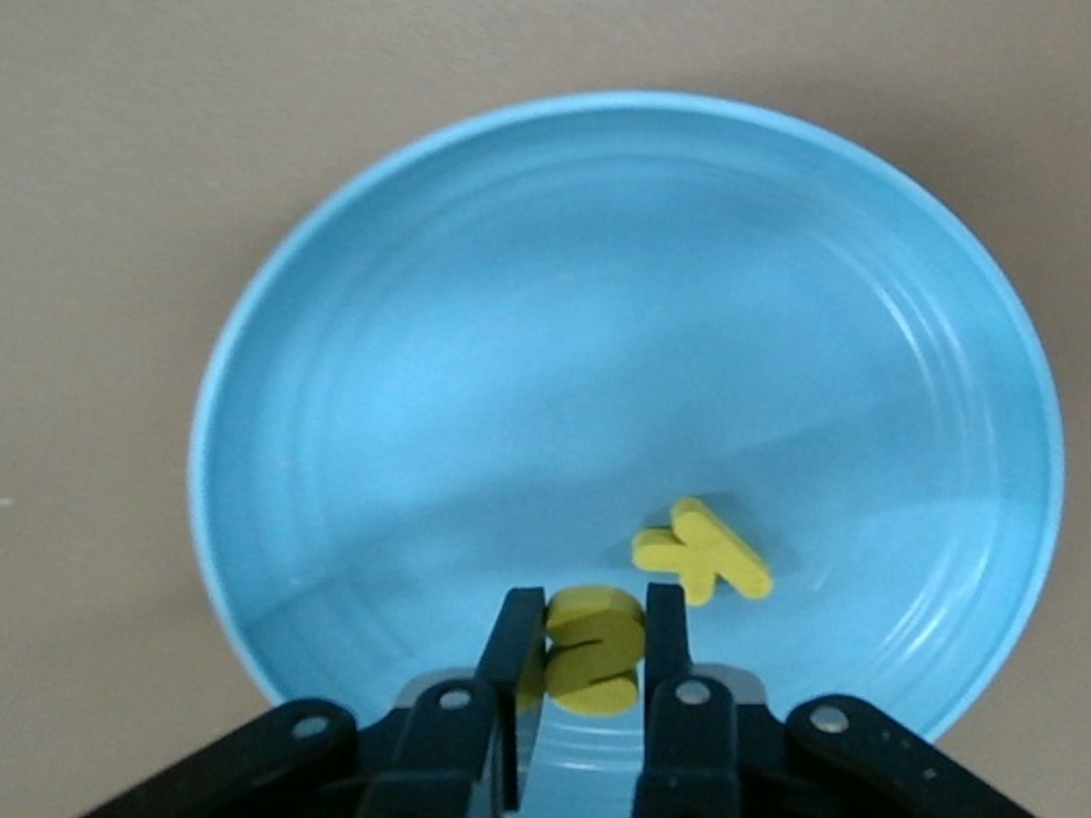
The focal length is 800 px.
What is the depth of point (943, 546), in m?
0.20
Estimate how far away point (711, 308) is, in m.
0.19
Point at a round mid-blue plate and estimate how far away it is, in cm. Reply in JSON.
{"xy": [389, 343], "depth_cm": 18.7}
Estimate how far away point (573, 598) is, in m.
0.15
